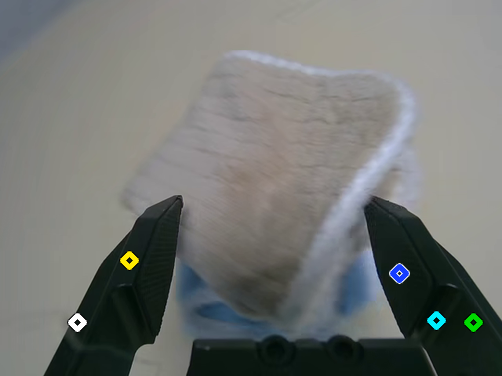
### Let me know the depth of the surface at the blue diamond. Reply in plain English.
That's 9.6 centimeters.

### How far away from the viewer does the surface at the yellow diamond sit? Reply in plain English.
Depth: 8.6 centimeters.

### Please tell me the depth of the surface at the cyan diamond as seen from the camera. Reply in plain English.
It's 8.0 centimeters away.

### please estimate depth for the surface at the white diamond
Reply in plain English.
Somewhere near 6.9 centimeters.

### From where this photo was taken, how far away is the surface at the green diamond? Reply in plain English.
Approximately 6.9 centimeters.

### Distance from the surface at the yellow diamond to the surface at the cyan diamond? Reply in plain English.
About 8.4 centimeters apart.

